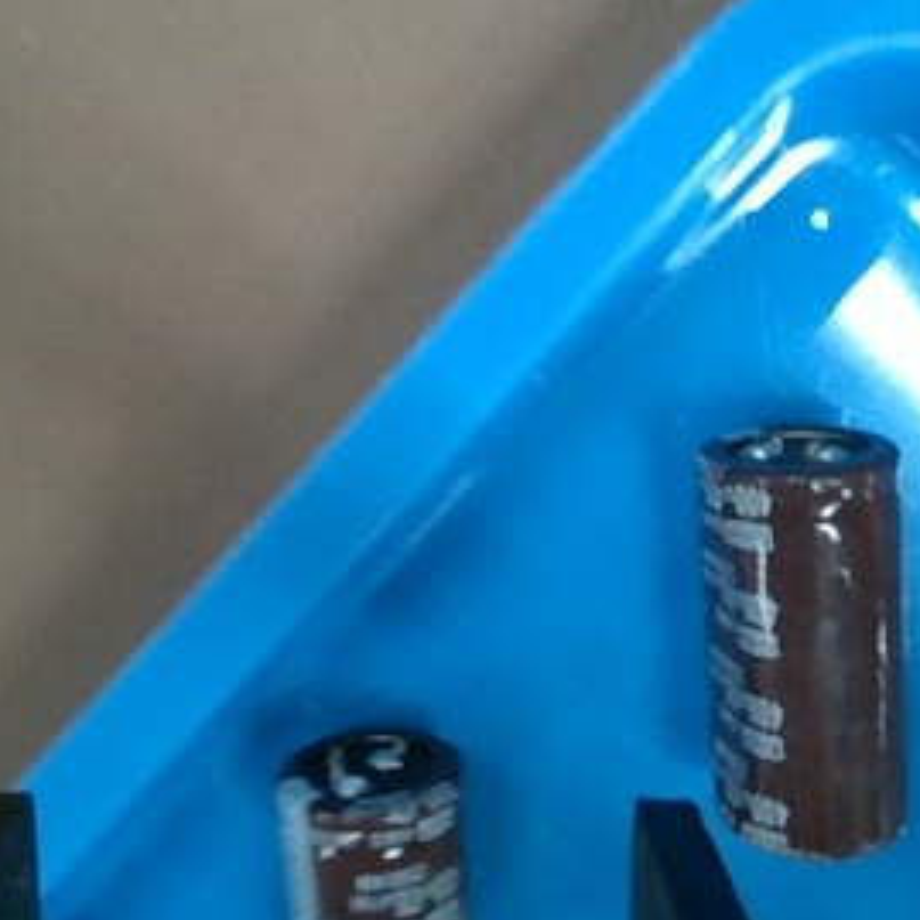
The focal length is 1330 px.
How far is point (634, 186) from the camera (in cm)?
17.6
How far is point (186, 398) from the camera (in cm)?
22.0
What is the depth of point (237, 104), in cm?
21.0
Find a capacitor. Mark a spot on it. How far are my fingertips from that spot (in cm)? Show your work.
Where the fingertips would meet: at (331, 895), depth ≈ 16.4 cm
Capacitor: at (381, 894), depth ≈ 20.0 cm
Forward = object depth − fingertip depth = 20.0 − 16.4 = 3.6 cm
Right of the fingertips ≈ 0.5 cm
Down from the fingertips ≈ 1.3 cm
Total distance = √(forward² + right² + down²) = √(3.6² + 0.5² + 1.3²) = 3.9 cm
